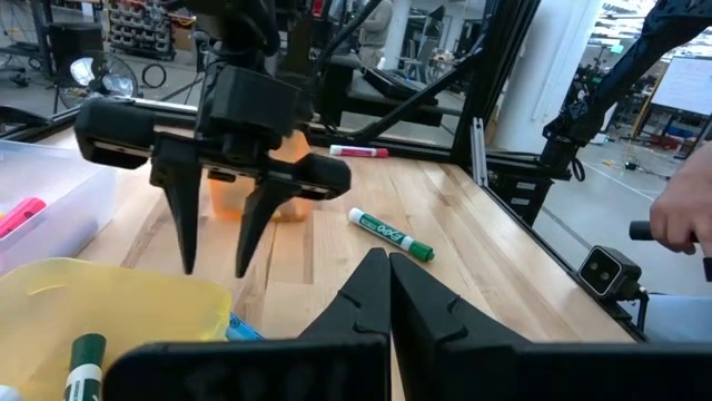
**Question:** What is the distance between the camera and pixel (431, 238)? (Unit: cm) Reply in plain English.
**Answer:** The depth is 47.5 centimeters.

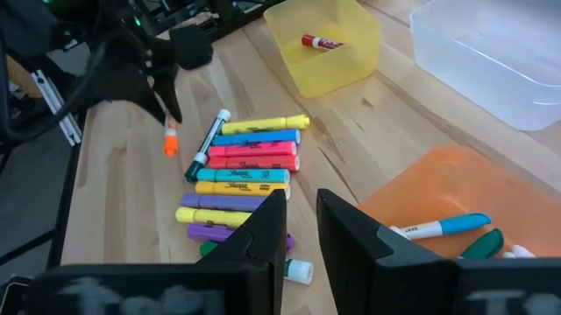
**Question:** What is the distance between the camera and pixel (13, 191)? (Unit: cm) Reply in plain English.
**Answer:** The depth is 221.4 centimeters.

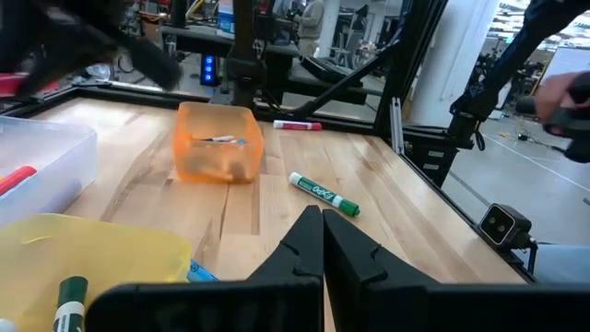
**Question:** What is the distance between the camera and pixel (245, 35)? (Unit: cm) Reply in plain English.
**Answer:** The depth is 63.4 centimeters.

